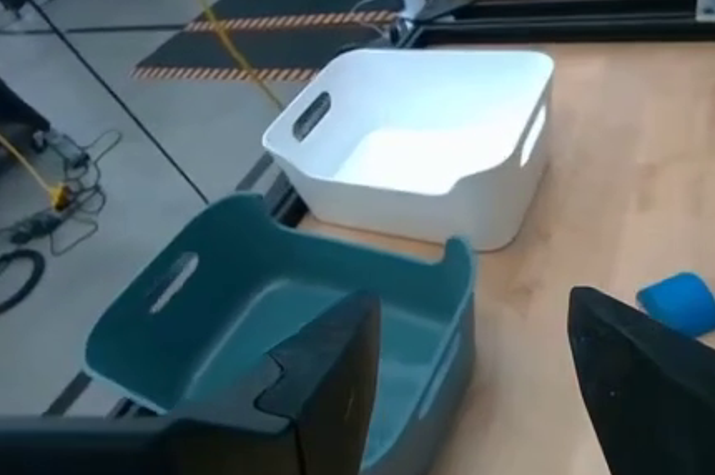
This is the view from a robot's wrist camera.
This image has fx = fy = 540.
**Relative to the teal tray at (246,276), is the gripper on the right or the left in this photo?
[A] right
[B] left**
A

**Moving the gripper 20 cm ahead, are its fingertips carried past the teal tray at (246,276)?
[A] Yes
[B] No**
B

